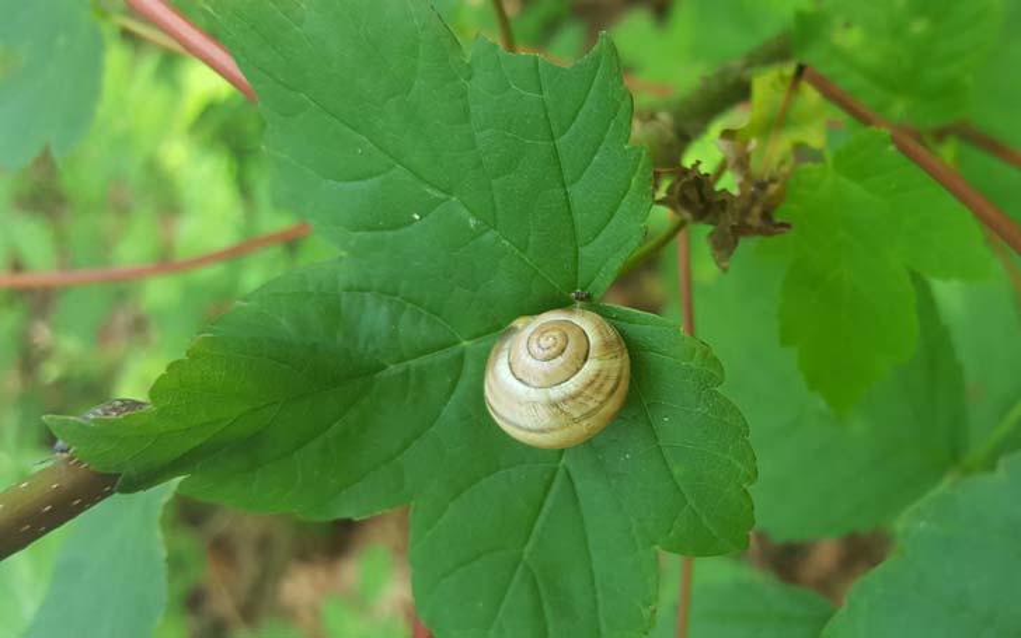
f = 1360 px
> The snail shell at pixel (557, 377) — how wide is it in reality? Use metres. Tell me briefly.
Roughly 0.020 m.
